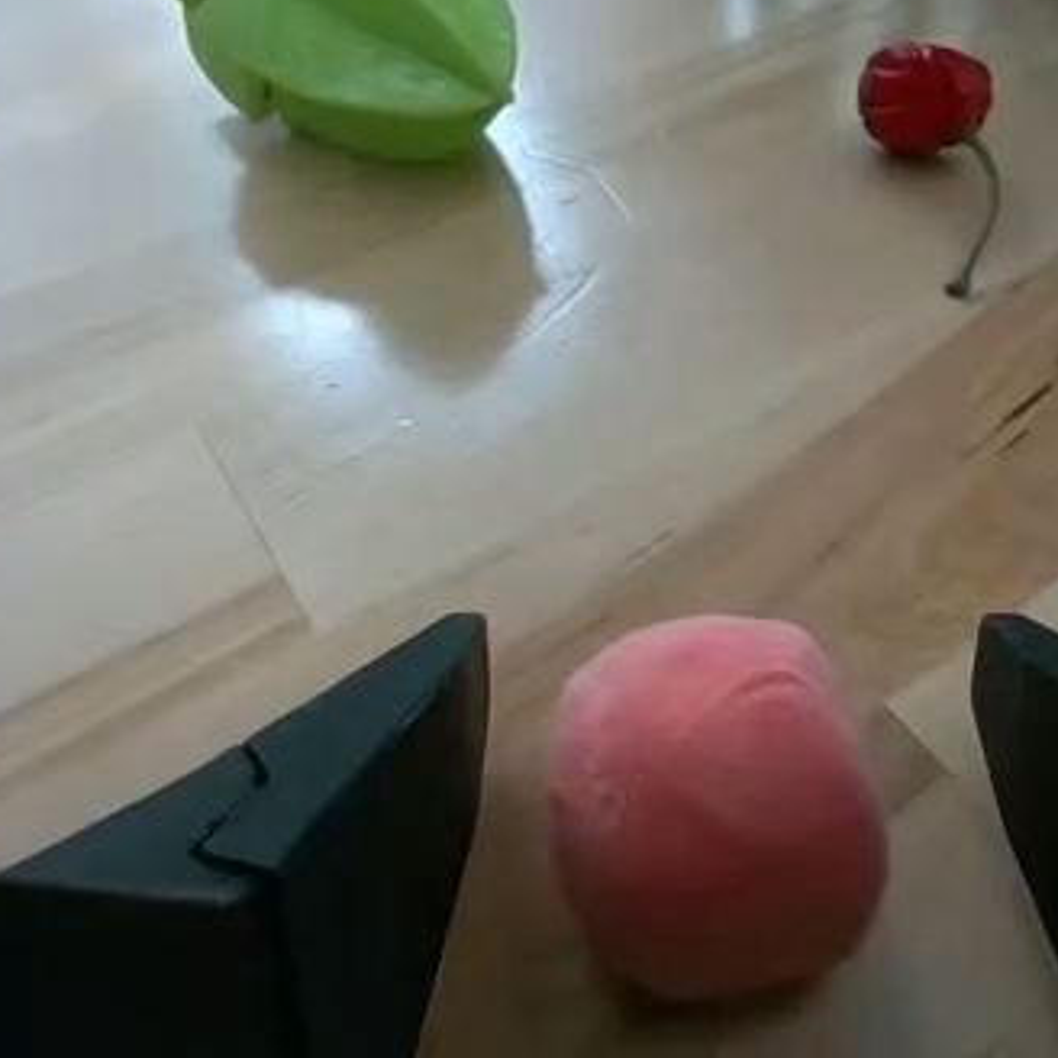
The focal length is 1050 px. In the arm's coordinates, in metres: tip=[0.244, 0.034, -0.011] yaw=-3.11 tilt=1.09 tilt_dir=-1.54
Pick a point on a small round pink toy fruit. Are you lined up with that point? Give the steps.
Small round pink toy fruit: at (717, 808)
Where the gripper would land if lowered straight down: (750, 709)
Offset right in the image ≈ -0.006 m
Offset up in the image ≈ -0.024 m
Image right, in the arm's axes = (cos(yaw), sin(yaw)) = (cos(-3.11), sin(-3.11)) = (-1.000, -0.032)
Image up, in the arm's axes = (-sin(yaw), cos(yaw)) = (0.032, -1.000)
Move = offset right × image right + offset up × image up = -0.006 × (-1.000, -0.032) + (-0.024) × (0.032, -1.000) = (0.005, 0.024) m
Target = tip + move = (0.244, 0.034) + (0.005, 0.024) = (0.249, 0.058) m
Distance to move = √(0.005² + 0.024²) = 0.025 m
Lined up (within 0.02 m)? 0.025 ≥ 0.02, so no
